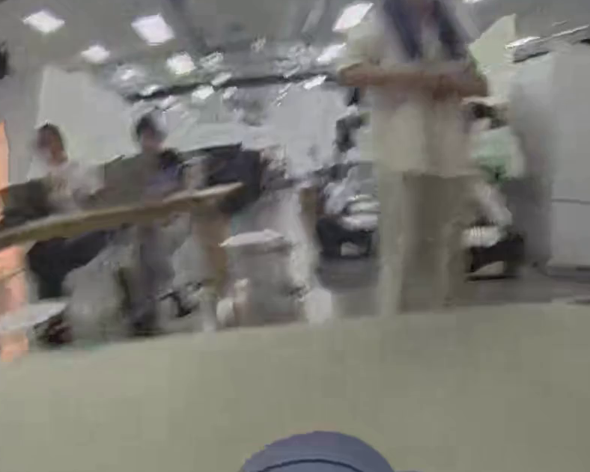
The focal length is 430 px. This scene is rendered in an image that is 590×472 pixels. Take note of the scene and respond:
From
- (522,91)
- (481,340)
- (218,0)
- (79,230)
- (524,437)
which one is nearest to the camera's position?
(524,437)

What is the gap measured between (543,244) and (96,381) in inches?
125.74

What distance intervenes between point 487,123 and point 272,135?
17.626 ft

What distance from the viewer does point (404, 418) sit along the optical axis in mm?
514

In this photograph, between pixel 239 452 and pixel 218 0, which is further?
pixel 218 0

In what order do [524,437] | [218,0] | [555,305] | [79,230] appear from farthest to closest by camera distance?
[218,0] > [79,230] > [555,305] > [524,437]

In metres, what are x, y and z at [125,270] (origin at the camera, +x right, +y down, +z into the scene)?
(-0.963, 0.160, 2.319)

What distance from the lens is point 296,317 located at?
231.2 cm

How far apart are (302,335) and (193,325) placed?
62.83 inches

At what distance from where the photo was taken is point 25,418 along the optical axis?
0.582 m

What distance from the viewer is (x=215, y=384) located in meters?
0.658

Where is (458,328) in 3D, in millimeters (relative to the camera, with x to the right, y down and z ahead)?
(333, 178, 809)

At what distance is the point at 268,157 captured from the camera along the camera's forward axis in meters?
7.554

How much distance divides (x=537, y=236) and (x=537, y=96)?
3.644ft

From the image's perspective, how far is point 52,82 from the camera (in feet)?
18.824

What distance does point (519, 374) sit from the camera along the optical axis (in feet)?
1.985

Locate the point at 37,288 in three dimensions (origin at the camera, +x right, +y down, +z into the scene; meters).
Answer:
(-1.435, 0.213, 2.105)

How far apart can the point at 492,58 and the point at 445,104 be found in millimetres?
2643

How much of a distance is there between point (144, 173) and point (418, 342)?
1.541 meters

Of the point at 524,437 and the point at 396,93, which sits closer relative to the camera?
the point at 524,437

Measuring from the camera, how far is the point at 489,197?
9.463 ft

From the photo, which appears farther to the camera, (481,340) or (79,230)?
(79,230)

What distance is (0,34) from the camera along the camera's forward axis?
18.207 feet
